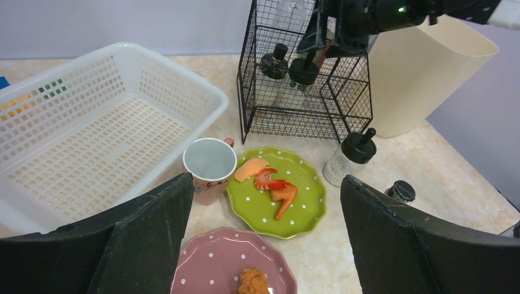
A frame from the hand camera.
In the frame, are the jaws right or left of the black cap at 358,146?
left
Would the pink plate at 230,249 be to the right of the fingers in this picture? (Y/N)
N
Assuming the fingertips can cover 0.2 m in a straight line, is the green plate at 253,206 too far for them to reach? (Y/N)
Y
